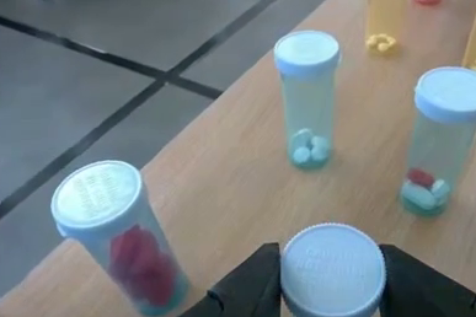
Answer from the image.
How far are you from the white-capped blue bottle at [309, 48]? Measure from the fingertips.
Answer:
9.2 centimetres
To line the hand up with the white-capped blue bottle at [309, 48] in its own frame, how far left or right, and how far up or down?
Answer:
left: 0.6 centimetres / up: 5.6 centimetres
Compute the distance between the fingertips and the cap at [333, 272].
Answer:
1.4 centimetres
